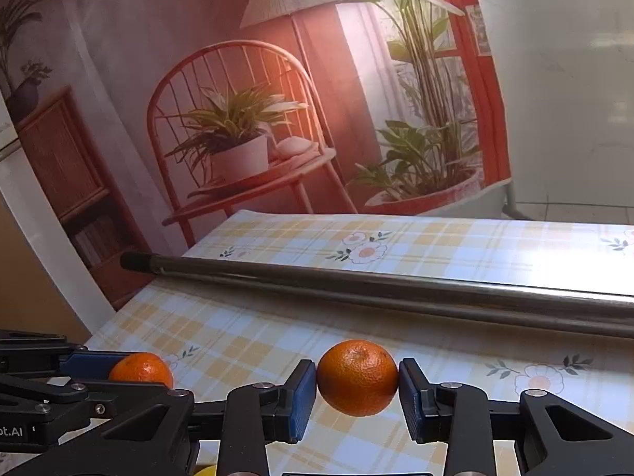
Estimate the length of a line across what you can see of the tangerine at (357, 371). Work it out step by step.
Real span ≈ 3.0 cm
Endpoints: (357, 340), (357, 416)
Span in pixels = 416 - 340 = 76 px
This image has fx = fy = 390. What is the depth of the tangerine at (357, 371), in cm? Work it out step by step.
Distance from the camera = focal length × real span / span in pixels = 390 × 3.0 / 76 = 15.4 cm
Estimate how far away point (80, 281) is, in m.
0.917
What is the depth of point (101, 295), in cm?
91.1
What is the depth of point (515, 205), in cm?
116.6
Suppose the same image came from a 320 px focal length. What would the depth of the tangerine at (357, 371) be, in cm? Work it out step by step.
Distance from the camera = focal length × real span / span in pixels = 320 × 3.0 / 76 = 12.6 cm
